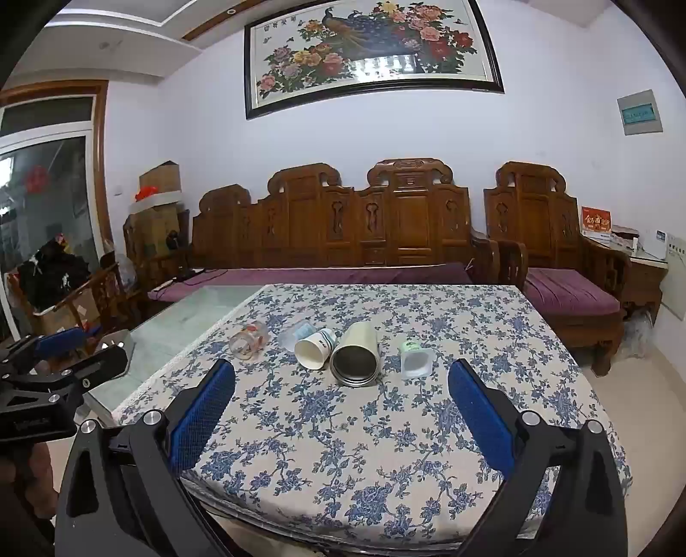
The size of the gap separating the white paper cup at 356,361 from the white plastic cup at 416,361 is 4.1 cm.
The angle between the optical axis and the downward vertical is 71 deg.
